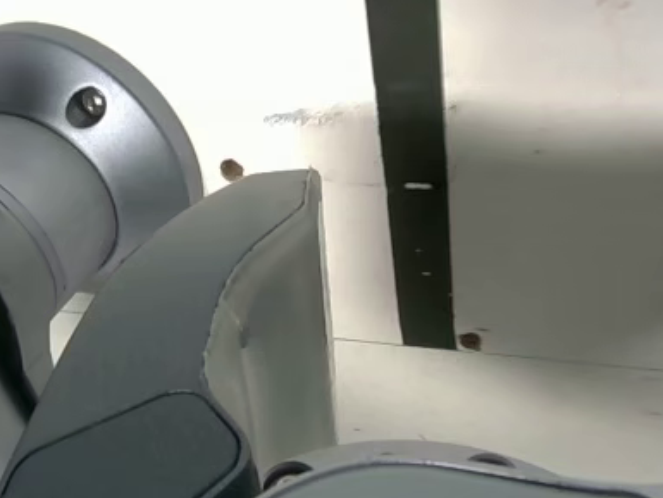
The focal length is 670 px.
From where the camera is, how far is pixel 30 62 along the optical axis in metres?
0.203

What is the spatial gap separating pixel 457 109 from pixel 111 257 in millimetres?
127

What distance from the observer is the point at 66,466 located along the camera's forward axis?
69 mm

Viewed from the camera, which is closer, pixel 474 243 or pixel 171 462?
pixel 171 462

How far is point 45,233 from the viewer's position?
19.1 cm

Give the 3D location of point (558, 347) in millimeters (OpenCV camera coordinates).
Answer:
(78, 34, 235)

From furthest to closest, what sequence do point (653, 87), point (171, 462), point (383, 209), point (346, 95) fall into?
point (383, 209), point (346, 95), point (653, 87), point (171, 462)

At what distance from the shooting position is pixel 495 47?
0.181 metres

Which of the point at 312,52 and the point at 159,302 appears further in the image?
the point at 312,52

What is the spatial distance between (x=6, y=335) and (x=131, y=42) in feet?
0.315

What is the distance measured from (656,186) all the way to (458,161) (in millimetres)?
56

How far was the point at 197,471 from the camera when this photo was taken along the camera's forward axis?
0.218 feet

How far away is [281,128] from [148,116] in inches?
1.66

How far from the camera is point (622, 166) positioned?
191mm

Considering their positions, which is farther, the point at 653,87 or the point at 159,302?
the point at 653,87

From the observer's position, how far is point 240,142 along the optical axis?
219 mm

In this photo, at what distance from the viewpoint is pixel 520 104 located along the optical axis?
0.188 m

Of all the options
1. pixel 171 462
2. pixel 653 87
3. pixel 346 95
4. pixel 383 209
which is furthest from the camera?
pixel 383 209

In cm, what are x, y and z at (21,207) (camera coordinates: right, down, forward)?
(-8.7, -1.2, 18.5)

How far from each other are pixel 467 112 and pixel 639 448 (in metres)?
0.148

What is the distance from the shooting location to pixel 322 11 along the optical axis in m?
0.187

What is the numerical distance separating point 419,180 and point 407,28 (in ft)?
0.156

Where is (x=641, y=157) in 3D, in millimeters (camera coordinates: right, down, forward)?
(86, -25, 188)
